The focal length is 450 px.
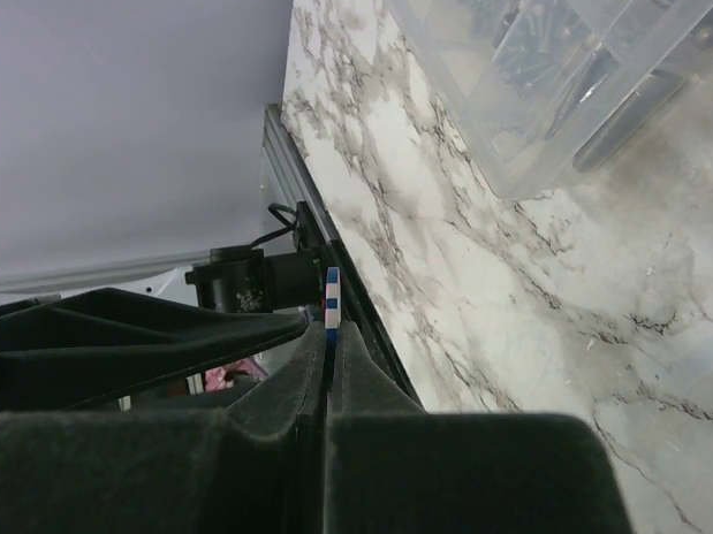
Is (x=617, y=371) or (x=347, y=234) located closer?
(x=617, y=371)

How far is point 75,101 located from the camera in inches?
22.22

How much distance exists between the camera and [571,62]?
14.7 cm

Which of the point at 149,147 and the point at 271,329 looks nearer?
the point at 271,329

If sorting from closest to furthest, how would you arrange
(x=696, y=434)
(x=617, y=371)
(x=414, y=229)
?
(x=696, y=434) → (x=617, y=371) → (x=414, y=229)

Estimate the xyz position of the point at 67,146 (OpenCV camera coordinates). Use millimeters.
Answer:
(-391, -163, 603)

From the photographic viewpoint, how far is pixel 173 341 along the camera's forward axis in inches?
5.18

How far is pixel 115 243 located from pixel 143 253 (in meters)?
0.05

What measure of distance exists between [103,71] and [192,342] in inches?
22.08

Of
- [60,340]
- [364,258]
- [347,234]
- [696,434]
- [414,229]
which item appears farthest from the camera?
[347,234]

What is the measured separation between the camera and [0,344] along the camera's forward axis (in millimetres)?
124

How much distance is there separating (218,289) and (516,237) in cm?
30.6

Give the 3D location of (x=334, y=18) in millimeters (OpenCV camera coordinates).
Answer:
(-20, -226, 410)

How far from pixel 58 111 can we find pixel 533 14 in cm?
61.0

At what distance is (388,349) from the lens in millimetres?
412

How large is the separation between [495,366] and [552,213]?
0.10m

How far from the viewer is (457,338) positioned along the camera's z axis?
0.30 meters

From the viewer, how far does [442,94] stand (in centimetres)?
21.0

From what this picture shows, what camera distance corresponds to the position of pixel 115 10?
50.7cm

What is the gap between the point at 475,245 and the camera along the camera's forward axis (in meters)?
0.27

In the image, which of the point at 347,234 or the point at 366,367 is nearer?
the point at 366,367

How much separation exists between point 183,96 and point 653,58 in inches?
23.65

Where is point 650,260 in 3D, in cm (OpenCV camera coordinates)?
(11.5, -0.2, 17.6)
